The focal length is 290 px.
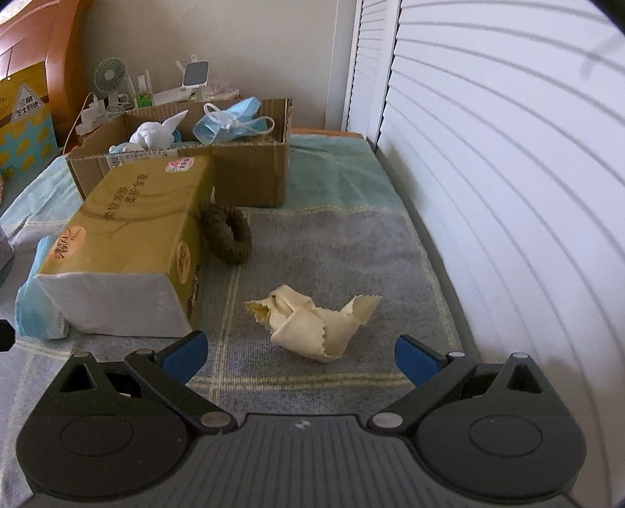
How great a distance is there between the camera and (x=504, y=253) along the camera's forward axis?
0.507ft

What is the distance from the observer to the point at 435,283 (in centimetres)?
20.6

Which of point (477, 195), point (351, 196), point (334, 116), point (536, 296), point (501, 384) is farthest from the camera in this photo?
point (334, 116)

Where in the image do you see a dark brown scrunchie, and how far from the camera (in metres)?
[226,234], 0.193 metres

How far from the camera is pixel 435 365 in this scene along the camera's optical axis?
0.300 feet

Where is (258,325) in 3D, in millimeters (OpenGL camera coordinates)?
(-27, -35, -176)

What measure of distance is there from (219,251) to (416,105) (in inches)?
10.31

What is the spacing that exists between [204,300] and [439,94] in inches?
10.65

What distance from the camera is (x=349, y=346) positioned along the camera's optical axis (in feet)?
0.541

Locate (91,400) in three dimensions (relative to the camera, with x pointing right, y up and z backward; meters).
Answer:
(-0.050, -0.031, -0.050)

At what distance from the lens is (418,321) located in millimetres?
181

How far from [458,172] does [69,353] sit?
32.3 cm

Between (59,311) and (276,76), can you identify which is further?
(276,76)

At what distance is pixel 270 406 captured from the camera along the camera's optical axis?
141mm

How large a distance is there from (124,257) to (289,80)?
2.878ft

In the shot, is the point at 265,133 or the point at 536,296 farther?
the point at 265,133

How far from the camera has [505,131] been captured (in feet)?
0.461

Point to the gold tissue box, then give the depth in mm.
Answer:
(129, 242), 136 mm

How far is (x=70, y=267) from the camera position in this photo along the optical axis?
122 mm

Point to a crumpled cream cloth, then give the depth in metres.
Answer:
[312, 320], 0.138 metres
